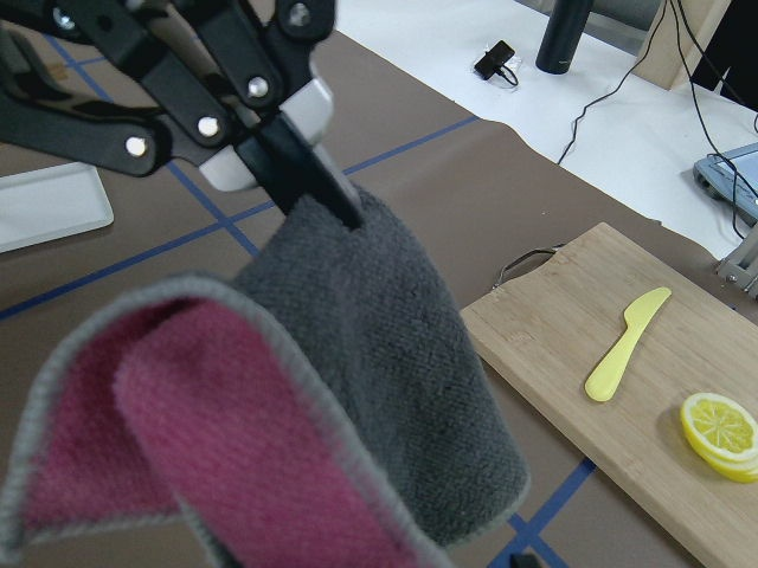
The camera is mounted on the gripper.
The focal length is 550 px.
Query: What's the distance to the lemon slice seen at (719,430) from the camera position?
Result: 41.2 centimeters.
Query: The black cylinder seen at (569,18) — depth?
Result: 106.4 centimeters.
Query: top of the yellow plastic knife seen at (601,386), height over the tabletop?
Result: 2.3 centimeters.
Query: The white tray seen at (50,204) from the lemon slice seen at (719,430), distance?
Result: 63.9 centimeters.
